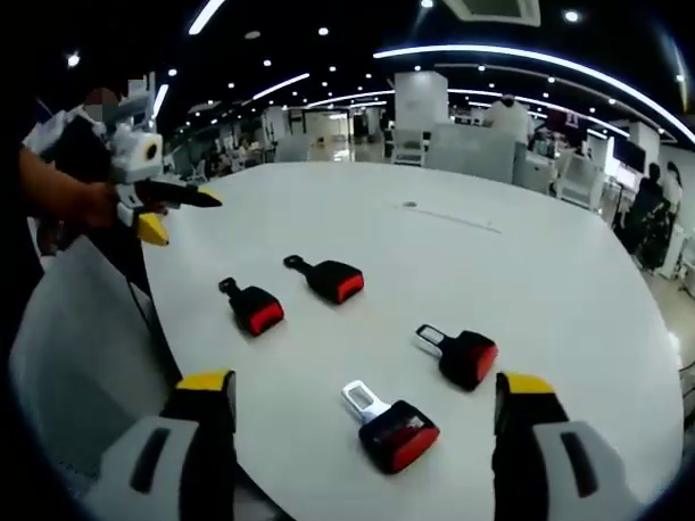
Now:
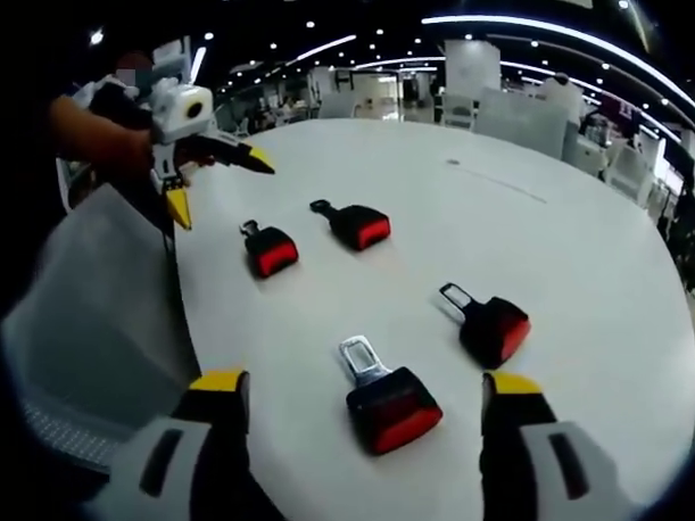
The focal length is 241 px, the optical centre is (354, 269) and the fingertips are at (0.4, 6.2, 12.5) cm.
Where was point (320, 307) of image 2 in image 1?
[314, 360]
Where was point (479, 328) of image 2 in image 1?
[454, 358]
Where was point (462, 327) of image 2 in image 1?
[440, 360]
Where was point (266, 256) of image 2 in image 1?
[255, 316]
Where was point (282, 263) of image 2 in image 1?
[270, 321]
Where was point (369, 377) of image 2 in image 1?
[372, 413]
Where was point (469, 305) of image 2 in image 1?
[443, 341]
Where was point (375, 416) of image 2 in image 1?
[387, 442]
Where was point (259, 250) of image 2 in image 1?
[247, 310]
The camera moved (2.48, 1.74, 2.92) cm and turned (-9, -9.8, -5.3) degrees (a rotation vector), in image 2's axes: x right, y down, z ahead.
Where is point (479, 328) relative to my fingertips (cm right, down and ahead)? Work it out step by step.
Same point in image 1: (454, 358)
Lens distortion: too large to triangulate
Depth ~ 15.9 cm
Right of the camera ~ 9.4 cm
Down from the camera ~ 4.4 cm
From the fingertips = (right, down, depth) - fingertips = (9.4, 4.4, 15.9) - (0.4, 6.2, 12.5) = (9.0, -1.8, 3.4) cm
Between the fingers? no
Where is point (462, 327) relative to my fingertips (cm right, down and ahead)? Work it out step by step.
Same point in image 1: (440, 360)
Lens distortion: too large to triangulate
Depth ~ 17.7 cm
Right of the camera ~ 8.8 cm
Down from the camera ~ 4.7 cm
From the fingertips = (right, down, depth) - fingertips = (8.8, 4.7, 17.7) - (0.4, 6.2, 12.5) = (8.4, -1.5, 5.2) cm
Between the fingers? no
